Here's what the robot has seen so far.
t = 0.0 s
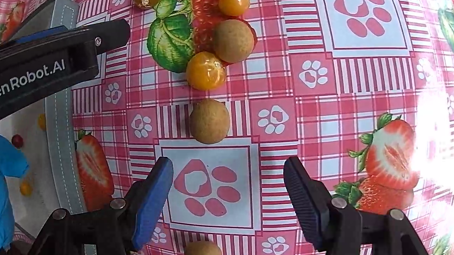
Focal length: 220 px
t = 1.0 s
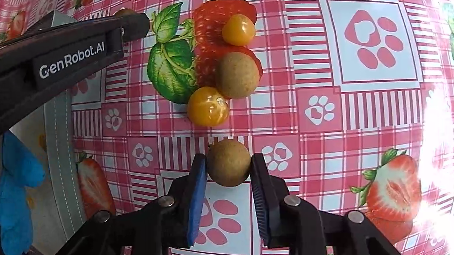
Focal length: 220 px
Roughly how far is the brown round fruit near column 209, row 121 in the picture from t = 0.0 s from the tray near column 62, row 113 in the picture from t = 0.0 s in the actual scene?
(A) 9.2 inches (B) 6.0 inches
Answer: B
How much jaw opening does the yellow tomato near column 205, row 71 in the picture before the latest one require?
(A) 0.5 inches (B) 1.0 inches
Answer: B
